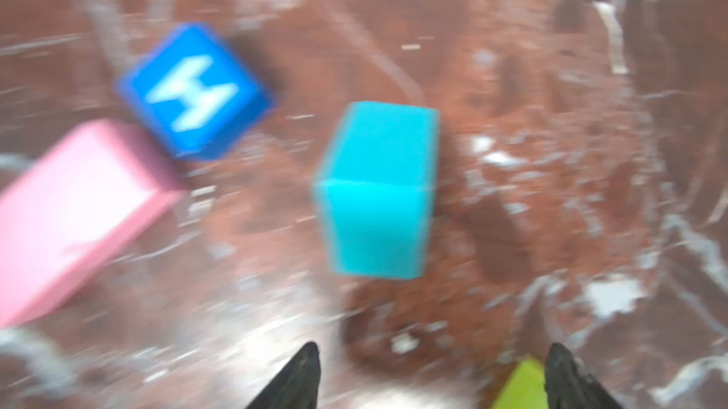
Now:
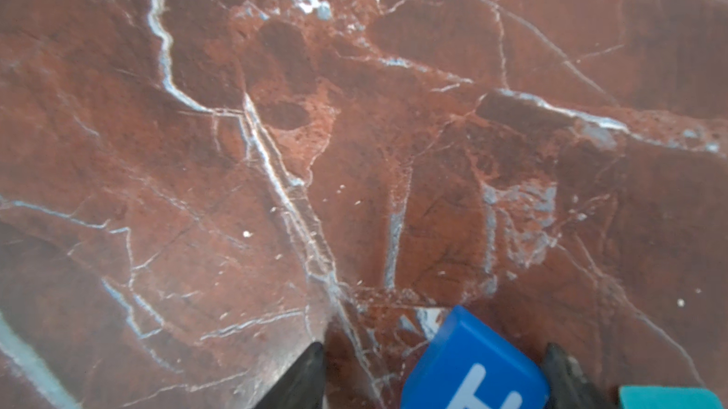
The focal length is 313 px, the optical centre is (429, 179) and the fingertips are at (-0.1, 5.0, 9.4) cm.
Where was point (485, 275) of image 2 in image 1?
[245, 15]
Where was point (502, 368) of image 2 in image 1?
[220, 64]
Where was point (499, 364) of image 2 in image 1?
[218, 61]
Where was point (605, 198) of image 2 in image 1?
out of view
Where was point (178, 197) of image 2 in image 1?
out of view
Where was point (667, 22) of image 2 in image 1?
out of view
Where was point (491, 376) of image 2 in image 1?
[207, 68]
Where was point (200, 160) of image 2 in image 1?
out of view
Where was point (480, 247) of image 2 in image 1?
out of view
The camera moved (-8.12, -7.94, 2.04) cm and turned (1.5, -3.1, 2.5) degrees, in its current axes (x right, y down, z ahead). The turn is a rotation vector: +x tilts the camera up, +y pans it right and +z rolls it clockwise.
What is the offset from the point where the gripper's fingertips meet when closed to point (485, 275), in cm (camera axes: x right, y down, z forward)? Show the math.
Match in image 1: (245, 15)
Lens distortion: small
Without the rotation = (245, 15) rotated by (-1.5, 3.1, -2.5) degrees = (263, 37)
Disparity in y = 37 - 275 = -238 px
Pixels from centre = 37 - 179 = -142 px
Depth = (focal length * move down - pixels from centre * move ahead) / disparity = (313 * (-7.94) - (-142) * 2.04) / (-238) = (-2485.22 - (-289.68)) / (-238) = -2195.54 / (-238) = 9.2 cm
Right of the camera = (x - centre x) * depth / focal length = (485 - 429) * 9.2 / 313 = 1.6 cm
Down from the camera = (y - centre y) * depth / focal length = (275 - 179) * 9.2 / 313 = 2.8 cm
Offset = (right, down, depth) - fingertips = (1.6, 2.8, 9.2) - (-0.1, 5.0, 9.4) = (1.7, -2.2, -0.2) cm
Between the fingers? no
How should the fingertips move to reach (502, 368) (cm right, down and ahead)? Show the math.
Match in image 1: (220, 64)
Lens distortion: small
Without the rotation = (220, 64) rotated by (-1.5, 3.1, -2.5) degrees = (241, 85)
Disparity in y = 85 - 368 = -283 px
Pixels from centre = 85 - 179 = -94 px
Depth = (focal length * move down - pixels from centre * move ahead) / disparity = (313 * (-7.94) - (-94) * 2.04) / (-283) = (-2485.22 - (-191.76)) / (-283) = -2293.46 / (-283) = 8.1 cm
Right of the camera: about 1.9 cm
Down from the camera: about 4.6 cm
Offset = (right, down, depth) - fingertips = (1.9, 4.6, 8.1) - (-0.1, 5.0, 9.4) = (2.0, -0.4, -1.3) cm
Between the fingers? yes
